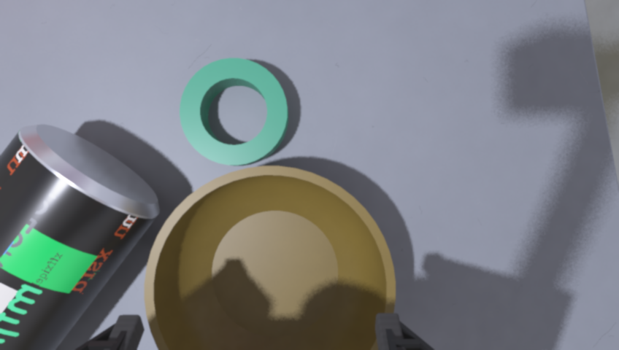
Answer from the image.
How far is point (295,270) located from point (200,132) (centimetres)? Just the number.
8.3
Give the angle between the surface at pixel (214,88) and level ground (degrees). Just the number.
89
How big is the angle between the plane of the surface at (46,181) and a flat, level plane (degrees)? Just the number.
1
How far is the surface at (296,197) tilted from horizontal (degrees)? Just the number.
48
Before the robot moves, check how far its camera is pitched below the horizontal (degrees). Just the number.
89
